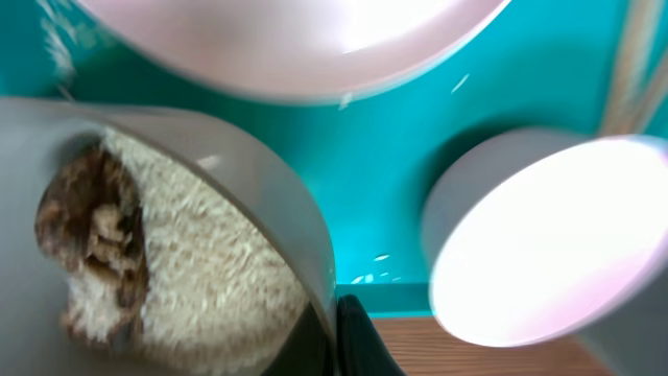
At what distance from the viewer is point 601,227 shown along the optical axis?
16.0 centimetres

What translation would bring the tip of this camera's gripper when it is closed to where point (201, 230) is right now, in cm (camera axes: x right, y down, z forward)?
(-4.6, -1.9, 2.3)

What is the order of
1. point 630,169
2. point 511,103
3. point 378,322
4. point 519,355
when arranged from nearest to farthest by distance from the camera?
point 630,169, point 511,103, point 378,322, point 519,355

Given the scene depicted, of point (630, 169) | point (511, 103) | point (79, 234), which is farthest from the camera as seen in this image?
point (511, 103)

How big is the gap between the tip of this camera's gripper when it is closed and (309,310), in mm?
17

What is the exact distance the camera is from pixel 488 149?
161 millimetres

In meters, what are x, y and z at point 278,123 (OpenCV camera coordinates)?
(-0.026, -0.030, 0.155)

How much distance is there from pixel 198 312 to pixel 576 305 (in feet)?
0.641

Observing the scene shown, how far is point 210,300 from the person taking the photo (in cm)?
12.3

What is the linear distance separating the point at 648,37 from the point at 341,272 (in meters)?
0.195

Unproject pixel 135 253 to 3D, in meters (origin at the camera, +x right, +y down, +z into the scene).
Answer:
(-0.072, 0.023, 0.121)

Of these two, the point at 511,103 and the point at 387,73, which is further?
the point at 511,103

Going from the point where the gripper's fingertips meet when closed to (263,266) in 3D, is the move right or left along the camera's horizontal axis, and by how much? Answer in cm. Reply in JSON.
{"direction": "left", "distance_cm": 2.4}

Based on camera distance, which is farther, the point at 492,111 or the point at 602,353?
the point at 602,353

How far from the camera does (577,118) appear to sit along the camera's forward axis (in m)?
0.177

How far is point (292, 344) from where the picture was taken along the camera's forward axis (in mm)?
65

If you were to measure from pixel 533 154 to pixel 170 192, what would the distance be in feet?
0.463

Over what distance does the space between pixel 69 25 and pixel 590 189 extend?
22.1cm

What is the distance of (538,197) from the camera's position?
144mm

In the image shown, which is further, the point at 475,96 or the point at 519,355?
the point at 519,355

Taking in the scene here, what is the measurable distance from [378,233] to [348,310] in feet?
0.384

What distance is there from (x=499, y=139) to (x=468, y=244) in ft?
0.189

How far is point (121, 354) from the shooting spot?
0.127 m

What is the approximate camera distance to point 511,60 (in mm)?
157

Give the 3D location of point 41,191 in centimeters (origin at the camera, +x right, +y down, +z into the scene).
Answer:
(-9.7, 0.1, 11.1)

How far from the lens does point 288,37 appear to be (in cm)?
13.4

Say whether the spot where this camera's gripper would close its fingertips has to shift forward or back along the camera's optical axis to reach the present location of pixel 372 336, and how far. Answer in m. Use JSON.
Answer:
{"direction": "back", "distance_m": 0.027}
